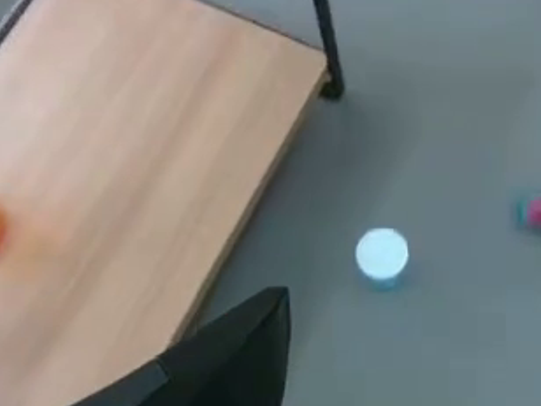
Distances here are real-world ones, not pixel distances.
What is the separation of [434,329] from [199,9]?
9.63 inches

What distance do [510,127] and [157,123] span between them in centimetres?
22.0

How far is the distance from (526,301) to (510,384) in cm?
4.9

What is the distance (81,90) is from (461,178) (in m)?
0.240

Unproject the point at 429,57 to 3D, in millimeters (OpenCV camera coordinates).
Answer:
(108, -99, 376)

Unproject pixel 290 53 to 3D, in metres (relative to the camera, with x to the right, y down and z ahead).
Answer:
(0.013, -0.090, 0.348)

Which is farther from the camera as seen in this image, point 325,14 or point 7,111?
point 7,111

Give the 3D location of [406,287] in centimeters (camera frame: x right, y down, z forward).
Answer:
(8.3, 5.1, 33.6)

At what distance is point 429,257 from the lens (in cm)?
33.8

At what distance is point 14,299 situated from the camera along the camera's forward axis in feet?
1.113

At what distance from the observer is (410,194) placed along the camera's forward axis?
0.352 m

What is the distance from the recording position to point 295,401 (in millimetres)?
333

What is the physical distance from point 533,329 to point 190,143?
22.8 centimetres

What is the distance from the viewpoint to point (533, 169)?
338mm

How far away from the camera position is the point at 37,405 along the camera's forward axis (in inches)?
12.58

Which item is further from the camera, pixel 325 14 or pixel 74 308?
pixel 74 308

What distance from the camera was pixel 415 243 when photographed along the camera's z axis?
343 mm

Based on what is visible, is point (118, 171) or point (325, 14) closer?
point (325, 14)

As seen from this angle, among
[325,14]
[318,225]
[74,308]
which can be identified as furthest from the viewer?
[318,225]

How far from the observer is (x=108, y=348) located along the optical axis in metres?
0.320

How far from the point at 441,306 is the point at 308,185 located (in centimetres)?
11.4

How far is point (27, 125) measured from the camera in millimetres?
370

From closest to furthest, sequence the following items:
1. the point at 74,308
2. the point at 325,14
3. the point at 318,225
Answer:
1. the point at 325,14
2. the point at 74,308
3. the point at 318,225
